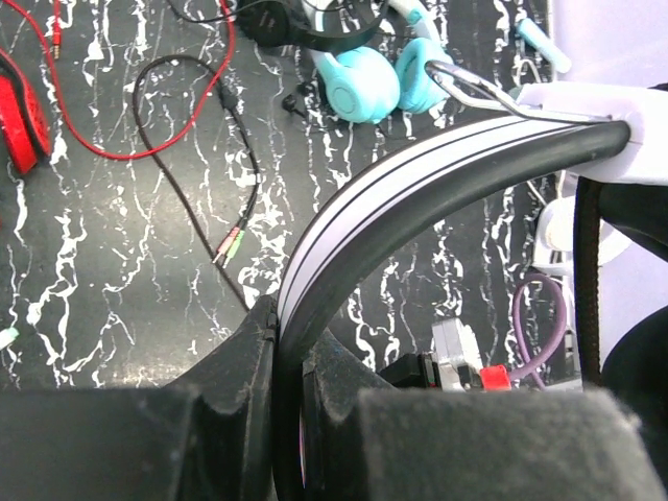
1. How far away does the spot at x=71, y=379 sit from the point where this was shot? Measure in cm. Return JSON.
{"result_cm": 42.5}
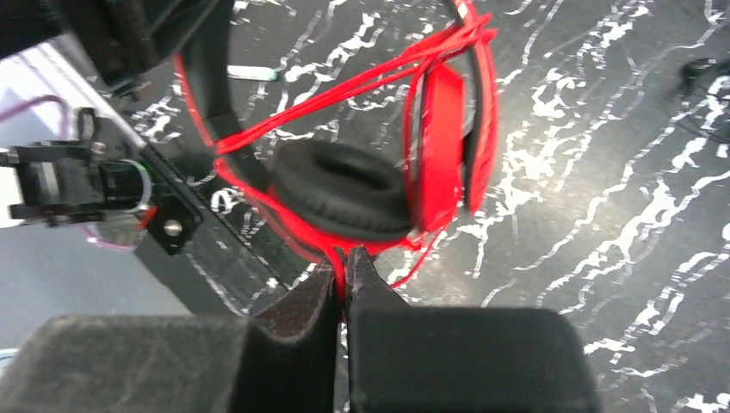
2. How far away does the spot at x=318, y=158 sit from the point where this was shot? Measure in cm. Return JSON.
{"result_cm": 21.4}
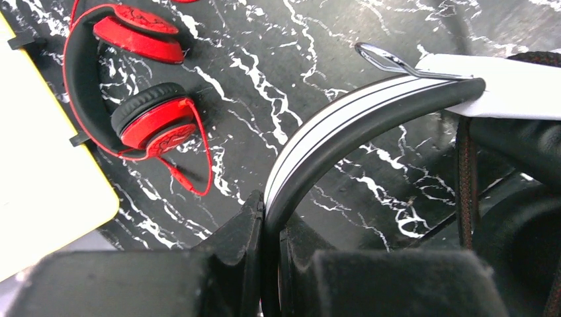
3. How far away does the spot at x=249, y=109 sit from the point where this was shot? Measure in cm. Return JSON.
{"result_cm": 32.7}
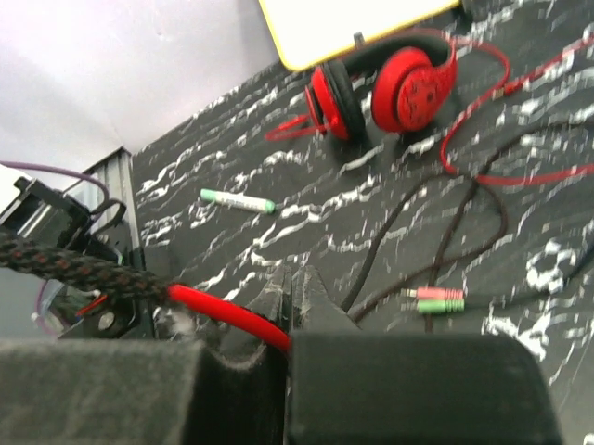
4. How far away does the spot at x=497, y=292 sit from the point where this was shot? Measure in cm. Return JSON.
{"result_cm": 29.6}
